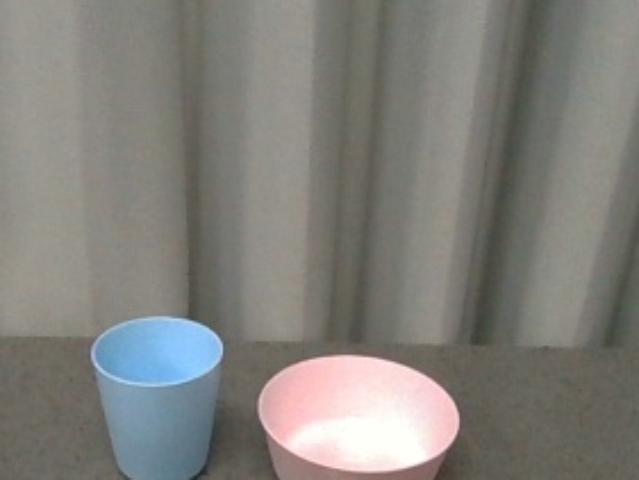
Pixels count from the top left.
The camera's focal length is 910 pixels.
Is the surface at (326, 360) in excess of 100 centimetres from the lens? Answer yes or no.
No.

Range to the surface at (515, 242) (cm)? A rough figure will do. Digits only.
72

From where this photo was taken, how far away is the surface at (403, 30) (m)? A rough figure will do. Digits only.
0.65

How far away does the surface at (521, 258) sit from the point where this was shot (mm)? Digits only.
723

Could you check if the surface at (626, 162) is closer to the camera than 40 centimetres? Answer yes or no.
No.

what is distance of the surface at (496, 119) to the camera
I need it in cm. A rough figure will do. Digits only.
67

